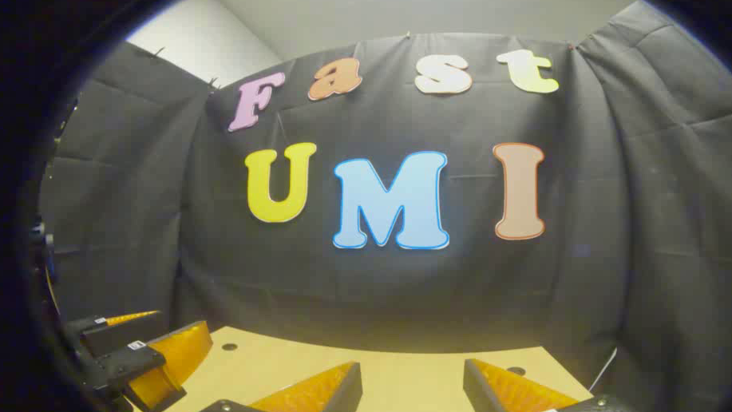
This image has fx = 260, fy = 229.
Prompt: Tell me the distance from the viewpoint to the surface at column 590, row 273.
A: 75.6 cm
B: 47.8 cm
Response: B: 47.8 cm

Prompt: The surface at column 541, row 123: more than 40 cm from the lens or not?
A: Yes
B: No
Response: A: Yes

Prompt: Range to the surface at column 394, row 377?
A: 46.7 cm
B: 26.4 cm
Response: A: 46.7 cm

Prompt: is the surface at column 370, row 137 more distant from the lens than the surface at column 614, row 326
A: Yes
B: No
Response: A: Yes

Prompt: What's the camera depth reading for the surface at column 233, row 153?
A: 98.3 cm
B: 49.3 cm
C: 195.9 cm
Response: A: 98.3 cm

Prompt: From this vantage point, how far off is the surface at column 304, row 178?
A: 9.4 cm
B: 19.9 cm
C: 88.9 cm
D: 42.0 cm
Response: C: 88.9 cm

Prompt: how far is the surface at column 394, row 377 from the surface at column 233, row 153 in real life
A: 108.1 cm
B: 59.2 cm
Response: A: 108.1 cm

